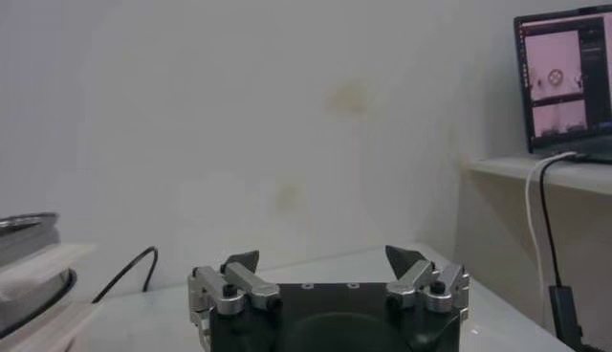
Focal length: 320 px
The surface at 437,55 is how far from the camera? Use centimetres. about 64.9 cm
What's the camera's distance to the surface at 34,75? Use centimetres. about 56.6 cm
How far off is the surface at 426,237 from whoever took this picture? Use centimetres. about 70.4 cm
How far back is the surface at 275,189 relative to the surface at 561,301, as seen by the camera? Use centimetres. about 20.5 cm
